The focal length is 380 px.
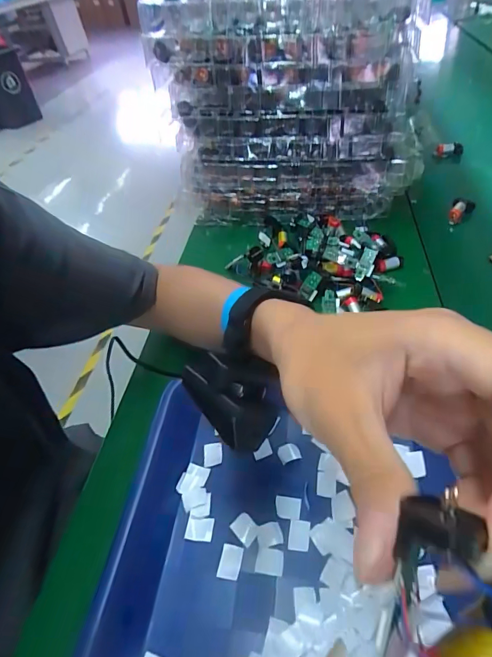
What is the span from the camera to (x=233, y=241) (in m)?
0.577

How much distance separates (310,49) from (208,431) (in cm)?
42.1

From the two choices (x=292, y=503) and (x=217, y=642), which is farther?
(x=292, y=503)

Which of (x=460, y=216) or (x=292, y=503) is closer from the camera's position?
(x=292, y=503)

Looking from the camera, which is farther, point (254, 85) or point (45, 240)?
point (254, 85)

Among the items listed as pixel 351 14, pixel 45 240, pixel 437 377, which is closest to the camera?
pixel 437 377

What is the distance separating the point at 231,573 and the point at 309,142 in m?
0.453

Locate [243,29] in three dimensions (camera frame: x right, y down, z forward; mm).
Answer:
(-3, -336, 396)

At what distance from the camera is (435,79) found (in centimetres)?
95.9

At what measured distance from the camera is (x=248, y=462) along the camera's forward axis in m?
0.345

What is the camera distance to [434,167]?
2.306ft

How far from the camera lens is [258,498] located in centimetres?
32.4

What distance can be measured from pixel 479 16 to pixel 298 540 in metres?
2.097

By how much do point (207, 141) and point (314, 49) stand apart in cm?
18.0

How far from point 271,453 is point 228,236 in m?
0.343

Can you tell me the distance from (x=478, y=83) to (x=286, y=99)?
2.538 feet

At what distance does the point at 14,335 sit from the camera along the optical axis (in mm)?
286

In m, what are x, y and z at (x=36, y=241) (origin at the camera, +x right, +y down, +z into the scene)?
(-0.139, -0.060, 0.264)

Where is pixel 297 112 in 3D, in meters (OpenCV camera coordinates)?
(0.065, -0.272, 0.449)

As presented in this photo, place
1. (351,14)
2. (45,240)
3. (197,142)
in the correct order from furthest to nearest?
(197,142) > (351,14) > (45,240)

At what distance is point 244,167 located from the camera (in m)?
0.493

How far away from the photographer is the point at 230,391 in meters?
0.226

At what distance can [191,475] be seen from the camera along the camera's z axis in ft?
1.111
